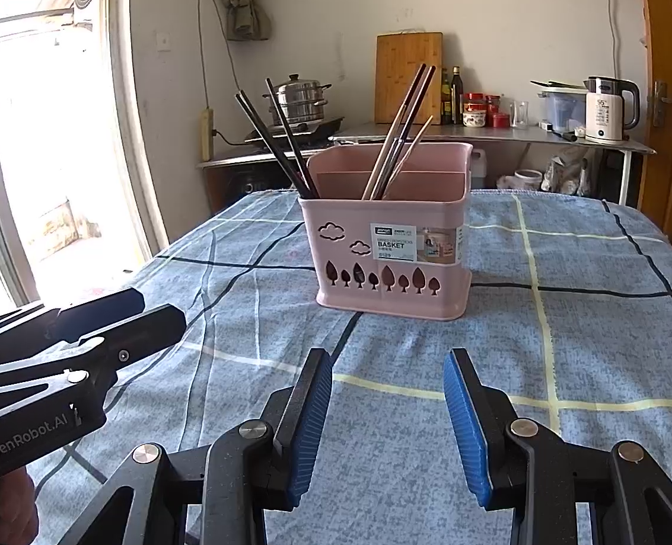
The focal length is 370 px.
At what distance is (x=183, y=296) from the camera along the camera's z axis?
1.369ft

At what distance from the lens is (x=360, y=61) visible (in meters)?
1.539

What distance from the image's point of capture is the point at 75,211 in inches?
126.91

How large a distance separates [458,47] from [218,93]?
3.723 feet

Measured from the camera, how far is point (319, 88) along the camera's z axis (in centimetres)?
144.1

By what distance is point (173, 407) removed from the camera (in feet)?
0.844

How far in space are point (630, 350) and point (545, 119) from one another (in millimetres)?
1479

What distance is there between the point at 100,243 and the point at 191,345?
3.371 meters

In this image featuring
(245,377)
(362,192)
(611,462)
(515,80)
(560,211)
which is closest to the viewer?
(611,462)

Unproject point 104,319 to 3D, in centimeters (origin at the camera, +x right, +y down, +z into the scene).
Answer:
(-12.9, 2.6, 17.1)

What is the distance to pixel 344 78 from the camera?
160.3 cm

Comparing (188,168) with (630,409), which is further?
(188,168)

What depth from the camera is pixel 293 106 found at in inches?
56.20

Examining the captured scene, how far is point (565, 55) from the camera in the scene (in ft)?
3.804

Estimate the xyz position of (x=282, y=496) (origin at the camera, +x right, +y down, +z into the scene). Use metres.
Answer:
(-0.013, 0.047, 0.067)

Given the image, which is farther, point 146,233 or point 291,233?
point 146,233

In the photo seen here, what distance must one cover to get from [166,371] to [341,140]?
46.27 inches

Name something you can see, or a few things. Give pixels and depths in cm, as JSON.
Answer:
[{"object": "blue checked cloth", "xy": [596, 343], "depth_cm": 23.9}]
